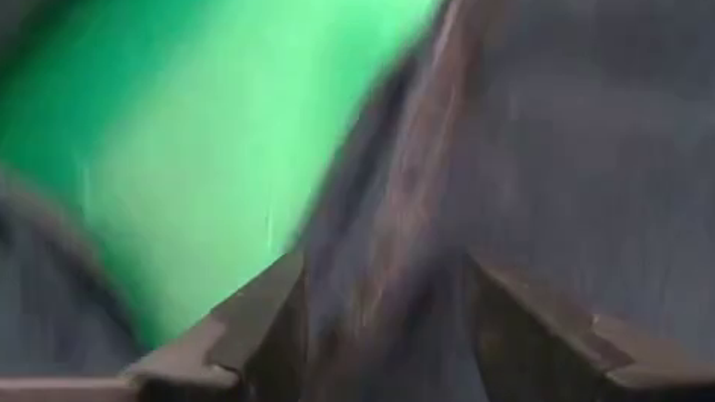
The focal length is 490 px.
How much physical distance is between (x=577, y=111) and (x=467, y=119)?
1.58 inches

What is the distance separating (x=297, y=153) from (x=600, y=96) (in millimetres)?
109

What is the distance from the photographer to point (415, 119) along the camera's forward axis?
0.544 feet

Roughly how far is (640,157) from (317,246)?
11.6 cm

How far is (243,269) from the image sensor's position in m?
0.152

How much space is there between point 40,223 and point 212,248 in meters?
0.053

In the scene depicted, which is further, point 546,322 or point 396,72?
point 396,72

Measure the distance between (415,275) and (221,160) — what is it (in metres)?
0.073

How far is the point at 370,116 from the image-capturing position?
0.546 feet

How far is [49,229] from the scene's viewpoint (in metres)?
0.146

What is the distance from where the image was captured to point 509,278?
0.296ft

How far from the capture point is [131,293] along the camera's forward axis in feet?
0.483

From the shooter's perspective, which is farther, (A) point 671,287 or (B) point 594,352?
(A) point 671,287

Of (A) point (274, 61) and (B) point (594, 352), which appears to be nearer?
(B) point (594, 352)

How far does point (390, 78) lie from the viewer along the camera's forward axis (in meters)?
0.170

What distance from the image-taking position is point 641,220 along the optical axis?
169mm

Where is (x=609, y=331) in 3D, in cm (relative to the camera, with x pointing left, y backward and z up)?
(-3.6, -7.1, -1.9)

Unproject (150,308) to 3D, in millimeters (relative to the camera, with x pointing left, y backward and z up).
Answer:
(63, -147, -33)

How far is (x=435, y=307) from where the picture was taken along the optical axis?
0.156m

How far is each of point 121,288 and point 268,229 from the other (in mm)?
48

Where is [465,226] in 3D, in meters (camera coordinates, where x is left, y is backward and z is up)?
(-0.035, -0.162, -0.008)
